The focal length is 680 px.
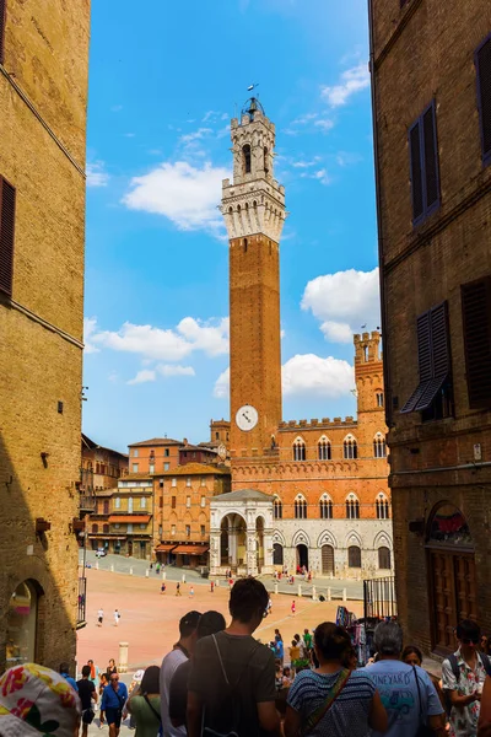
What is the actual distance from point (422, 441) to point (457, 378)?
151cm

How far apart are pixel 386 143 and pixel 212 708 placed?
38.8 feet

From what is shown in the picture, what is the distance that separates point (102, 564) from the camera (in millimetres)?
58844

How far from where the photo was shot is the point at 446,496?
34.3 feet

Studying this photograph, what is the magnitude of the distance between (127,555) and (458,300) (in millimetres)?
61211

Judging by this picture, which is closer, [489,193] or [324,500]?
[489,193]

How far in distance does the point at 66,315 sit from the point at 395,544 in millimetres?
8222

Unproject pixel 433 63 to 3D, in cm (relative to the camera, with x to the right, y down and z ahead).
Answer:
(312, -504, 1131)

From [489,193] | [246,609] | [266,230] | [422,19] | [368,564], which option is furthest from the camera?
[266,230]

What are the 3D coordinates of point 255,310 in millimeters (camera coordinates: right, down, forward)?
(954, -5330, 62531)

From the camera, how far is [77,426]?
15.2 metres

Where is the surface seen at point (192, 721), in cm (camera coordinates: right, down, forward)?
(-30, 198, 385)

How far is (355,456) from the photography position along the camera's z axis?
2181 inches

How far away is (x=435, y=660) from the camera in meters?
10.4

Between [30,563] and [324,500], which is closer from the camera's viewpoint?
[30,563]

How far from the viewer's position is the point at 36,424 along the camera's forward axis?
13070mm

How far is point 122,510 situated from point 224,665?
66.9 m

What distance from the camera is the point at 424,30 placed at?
11.7 metres

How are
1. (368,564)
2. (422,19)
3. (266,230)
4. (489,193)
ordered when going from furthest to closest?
(266,230) > (368,564) > (422,19) > (489,193)

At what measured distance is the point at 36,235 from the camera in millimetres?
13375

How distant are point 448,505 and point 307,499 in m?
46.8

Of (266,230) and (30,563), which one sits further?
(266,230)

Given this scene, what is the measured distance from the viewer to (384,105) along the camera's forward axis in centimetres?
1345
